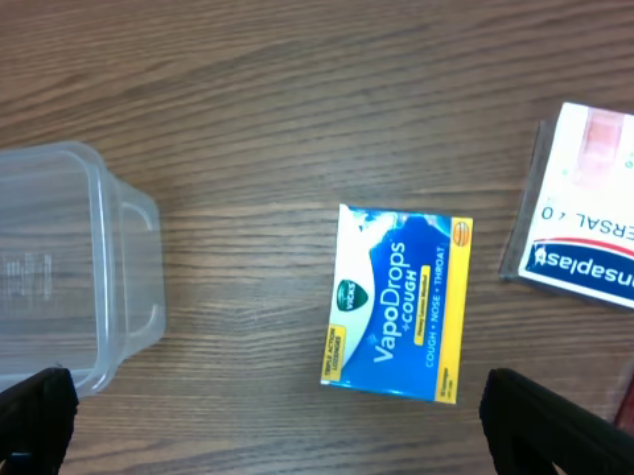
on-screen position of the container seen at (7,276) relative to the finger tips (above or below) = above
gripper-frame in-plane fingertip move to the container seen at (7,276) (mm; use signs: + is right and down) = [-210, 97]
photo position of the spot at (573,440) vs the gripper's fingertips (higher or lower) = lower
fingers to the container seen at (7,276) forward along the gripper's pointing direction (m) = 0.22
